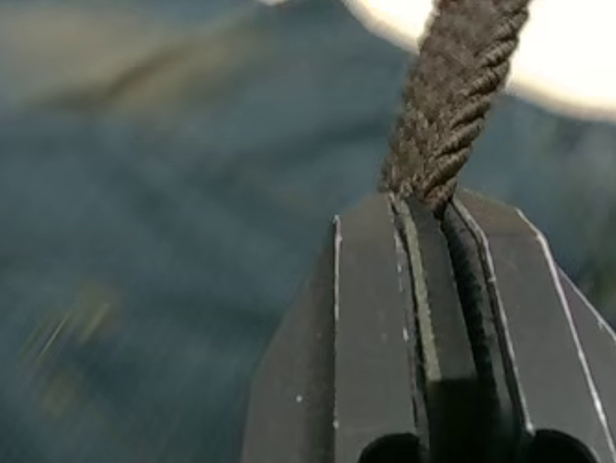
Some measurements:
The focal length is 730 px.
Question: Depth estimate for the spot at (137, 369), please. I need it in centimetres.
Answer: 21.6 centimetres.

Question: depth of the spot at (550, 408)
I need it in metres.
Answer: 0.058 metres.

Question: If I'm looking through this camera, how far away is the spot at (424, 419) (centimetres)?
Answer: 6.0 centimetres.

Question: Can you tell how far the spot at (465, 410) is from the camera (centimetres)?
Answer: 6.2 centimetres.

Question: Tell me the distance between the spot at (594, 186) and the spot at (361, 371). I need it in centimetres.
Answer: 27.9 centimetres.

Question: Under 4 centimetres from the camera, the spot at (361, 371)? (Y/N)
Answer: N.

